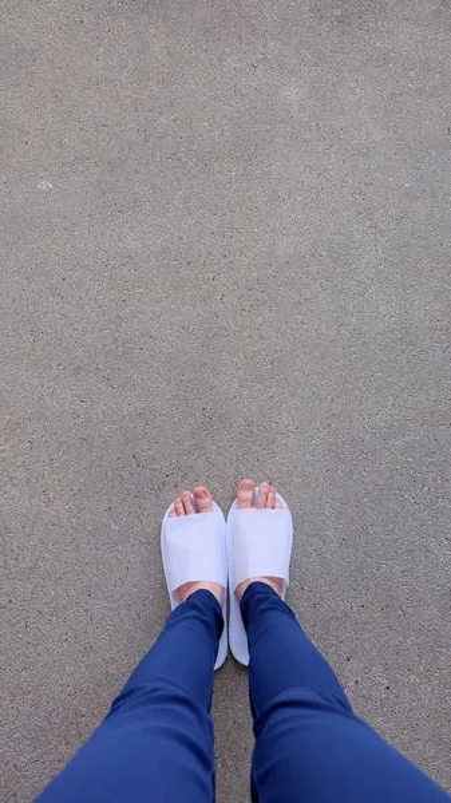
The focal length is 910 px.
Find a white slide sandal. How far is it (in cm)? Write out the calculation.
Location: (256, 558)
Edge pixels: (234, 656), (277, 494)
Size in the image = √((277 - 234)² + (656 - 494)²) = 168 px
Actual size ≈ 24.0 cm
Distance = focal length × actual size / size in the image = 910 × 24.0 / 168 = 130.0 cm
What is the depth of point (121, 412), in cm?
133.2
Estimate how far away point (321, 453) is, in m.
1.335
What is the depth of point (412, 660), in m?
1.298
